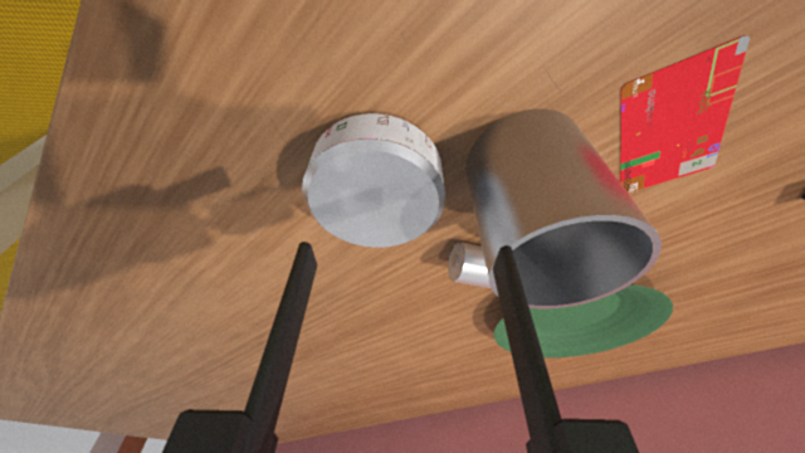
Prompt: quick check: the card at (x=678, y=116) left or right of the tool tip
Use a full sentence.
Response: For alignment with the card at (x=678, y=116), the direction of travel is right.

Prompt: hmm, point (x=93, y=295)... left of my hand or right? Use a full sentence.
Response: With respect to the fingers, point (x=93, y=295) is located on the left.

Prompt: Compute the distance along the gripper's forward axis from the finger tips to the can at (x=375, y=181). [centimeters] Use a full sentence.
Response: The gripper's remaining advance to be level with the can at (x=375, y=181) is 6.0cm.

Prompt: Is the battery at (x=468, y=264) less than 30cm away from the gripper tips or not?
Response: Yes.

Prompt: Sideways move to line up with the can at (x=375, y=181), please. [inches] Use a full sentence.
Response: Seen from the wrist camera, the can at (x=375, y=181) is offset from the fingertips by 0.7in to the left.

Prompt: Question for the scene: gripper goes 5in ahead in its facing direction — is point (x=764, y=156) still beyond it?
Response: No.

